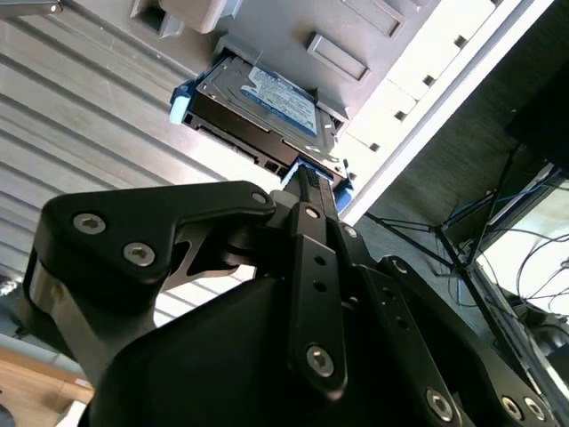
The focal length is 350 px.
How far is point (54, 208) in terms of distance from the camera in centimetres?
7.3

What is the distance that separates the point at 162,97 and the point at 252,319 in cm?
31.8

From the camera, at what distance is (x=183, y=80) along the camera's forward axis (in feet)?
1.089

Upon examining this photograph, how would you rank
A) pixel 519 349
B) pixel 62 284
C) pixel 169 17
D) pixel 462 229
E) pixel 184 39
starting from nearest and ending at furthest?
pixel 62 284 < pixel 169 17 < pixel 184 39 < pixel 519 349 < pixel 462 229

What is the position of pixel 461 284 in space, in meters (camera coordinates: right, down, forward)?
(0.764, 0.312, 1.497)

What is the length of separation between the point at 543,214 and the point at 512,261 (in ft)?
0.706

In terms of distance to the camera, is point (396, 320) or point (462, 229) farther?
point (462, 229)

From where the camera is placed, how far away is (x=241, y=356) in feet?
0.215

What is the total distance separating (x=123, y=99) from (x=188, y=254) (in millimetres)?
301

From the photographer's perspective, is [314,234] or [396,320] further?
[314,234]

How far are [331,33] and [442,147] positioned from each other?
1015 mm

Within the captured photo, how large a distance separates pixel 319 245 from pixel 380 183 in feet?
0.983

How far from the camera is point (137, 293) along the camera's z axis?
0.069 metres

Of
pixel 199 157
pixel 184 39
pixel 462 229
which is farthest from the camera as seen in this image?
pixel 462 229

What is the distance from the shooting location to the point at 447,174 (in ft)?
4.060

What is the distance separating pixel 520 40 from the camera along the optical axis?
0.998 meters

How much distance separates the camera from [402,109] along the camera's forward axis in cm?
33.9

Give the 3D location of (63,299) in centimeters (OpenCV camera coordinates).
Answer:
(-4.6, 1.8, 7.3)

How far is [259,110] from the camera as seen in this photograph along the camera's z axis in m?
0.210

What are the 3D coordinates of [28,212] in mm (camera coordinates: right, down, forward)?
(-303, 1, 413)

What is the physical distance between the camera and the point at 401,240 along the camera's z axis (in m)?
1.403

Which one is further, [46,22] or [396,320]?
[46,22]

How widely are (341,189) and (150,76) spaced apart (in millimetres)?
231
